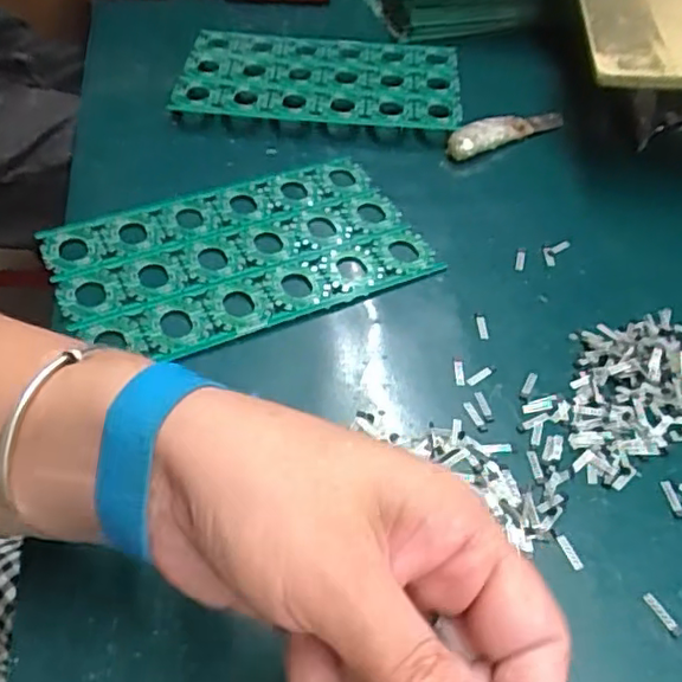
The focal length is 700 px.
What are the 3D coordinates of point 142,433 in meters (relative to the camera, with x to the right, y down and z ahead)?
(-0.054, 0.025, 0.191)

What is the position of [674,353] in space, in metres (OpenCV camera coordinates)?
(0.169, 0.006, 0.353)

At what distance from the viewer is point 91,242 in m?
0.401

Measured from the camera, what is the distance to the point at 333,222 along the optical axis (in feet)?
1.400

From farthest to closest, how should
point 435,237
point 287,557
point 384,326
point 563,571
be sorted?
1. point 435,237
2. point 384,326
3. point 563,571
4. point 287,557

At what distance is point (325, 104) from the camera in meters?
0.510

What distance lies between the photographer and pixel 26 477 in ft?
0.701

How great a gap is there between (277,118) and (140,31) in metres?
0.265

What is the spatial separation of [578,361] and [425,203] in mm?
153

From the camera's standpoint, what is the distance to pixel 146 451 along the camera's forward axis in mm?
191

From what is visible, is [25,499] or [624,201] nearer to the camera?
[25,499]

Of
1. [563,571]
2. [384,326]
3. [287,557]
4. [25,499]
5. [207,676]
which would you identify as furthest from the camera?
[384,326]

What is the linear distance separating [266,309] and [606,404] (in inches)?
7.03

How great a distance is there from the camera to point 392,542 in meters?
0.179

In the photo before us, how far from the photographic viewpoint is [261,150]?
481 millimetres

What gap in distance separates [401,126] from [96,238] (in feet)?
0.761

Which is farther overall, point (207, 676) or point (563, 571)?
point (563, 571)

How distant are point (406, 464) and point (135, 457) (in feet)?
0.243

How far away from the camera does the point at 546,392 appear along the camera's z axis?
346mm

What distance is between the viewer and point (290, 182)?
0.452m

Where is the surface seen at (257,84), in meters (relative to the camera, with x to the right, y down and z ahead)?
(-0.063, -0.192, 0.522)

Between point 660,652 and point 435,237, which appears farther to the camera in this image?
point 435,237

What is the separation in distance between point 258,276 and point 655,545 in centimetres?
23.6
